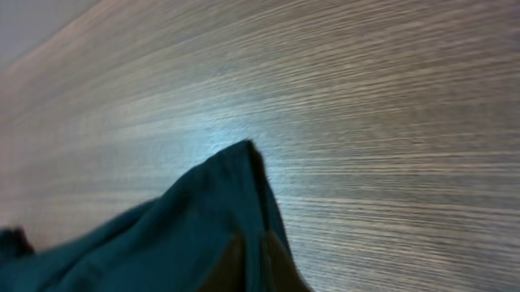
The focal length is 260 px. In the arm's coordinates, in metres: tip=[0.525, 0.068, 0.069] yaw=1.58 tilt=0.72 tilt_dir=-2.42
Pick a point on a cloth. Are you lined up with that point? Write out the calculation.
Cloth: pixel (154, 251)
Spot straight below the gripper: (320, 212)
Error right in the image ≈ -0.151 m
Error up in the image ≈ -0.049 m
Image right, in the arm's axes = (cos(yaw), sin(yaw)) = (cos(1.58), sin(1.58)) = (-0.009, 1.000)
Image up, in the arm's axes = (-sin(yaw), cos(yaw)) = (-1.000, -0.009)
Move = error right · image right + error up · image up = -0.151 · (-0.009, 1.000) + (-0.049) · (-1.000, -0.009) = (0.050, -0.151) m
New position = tip + move = (0.525, 0.068) + (0.050, -0.151) = (0.575, -0.083) m
Length of the move = √(0.050² + (-0.151)²) = 0.159 m
Lined up (within 0.02 m)? 0.159 ≥ 0.02, so no
